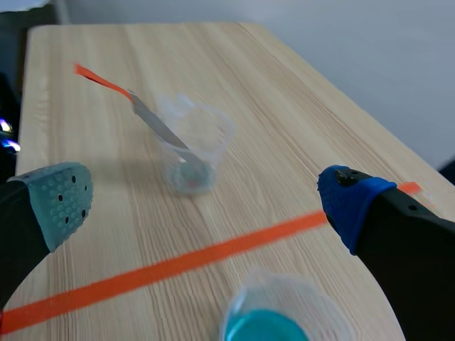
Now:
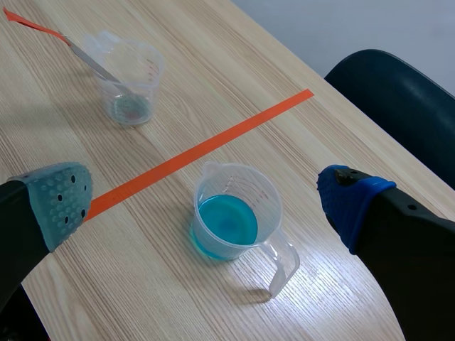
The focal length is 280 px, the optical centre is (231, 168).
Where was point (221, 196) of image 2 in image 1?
[268, 314]
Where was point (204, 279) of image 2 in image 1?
out of view
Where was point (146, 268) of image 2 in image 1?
out of view
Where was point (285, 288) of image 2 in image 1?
out of view
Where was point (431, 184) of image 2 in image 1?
out of view
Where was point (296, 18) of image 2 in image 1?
[399, 102]
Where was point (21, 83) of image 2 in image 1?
[100, 136]
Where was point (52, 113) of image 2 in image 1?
[114, 168]
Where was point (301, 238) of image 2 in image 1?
out of view
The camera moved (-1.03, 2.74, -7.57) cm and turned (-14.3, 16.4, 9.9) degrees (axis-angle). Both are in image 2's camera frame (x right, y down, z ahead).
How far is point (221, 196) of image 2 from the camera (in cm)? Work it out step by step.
In image 1: (268, 314)
Lens distortion: small
With the camera's turn undone = (268, 314) rotated by (14.3, -16.4, -9.9) degrees = (204, 232)
Parallax in y = 232 − 196 = 36 px
Pixels from centre = 232 − 168 = 64 px
Depth = (focal length × move down − pixels from centre × move ahead) / parallax = (280 × 2.74 − 64 × (-7.57)) / 36 = (767.2 − (-484.48)) / 36 = 1251.68 / 36 = 34.8 cm
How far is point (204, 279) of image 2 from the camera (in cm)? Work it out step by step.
In image 1: out of view, so can't triangulate
Depth by eye ≈ 31.5 cm
